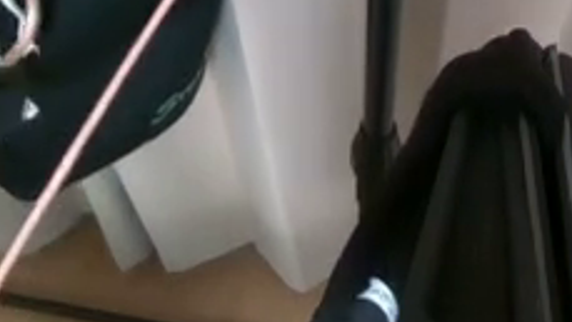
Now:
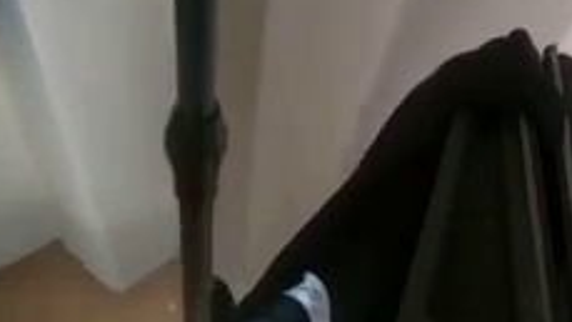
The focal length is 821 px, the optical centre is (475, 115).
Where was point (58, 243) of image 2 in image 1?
[252, 245]
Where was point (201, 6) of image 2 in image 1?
[385, 41]
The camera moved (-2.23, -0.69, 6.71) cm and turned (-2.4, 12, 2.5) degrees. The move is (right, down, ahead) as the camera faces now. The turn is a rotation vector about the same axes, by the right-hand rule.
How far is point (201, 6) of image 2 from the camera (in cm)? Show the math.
In image 1: (385, 41)
Lens distortion: small
Corrected for the turn = (385, 41) rotated by (2.4, -12, -2.5) degrees = (199, 10)
Disparity in y = 10 − 6 = 4 px, too small to triangulate
Estimated depth ≈ 36.9 cm
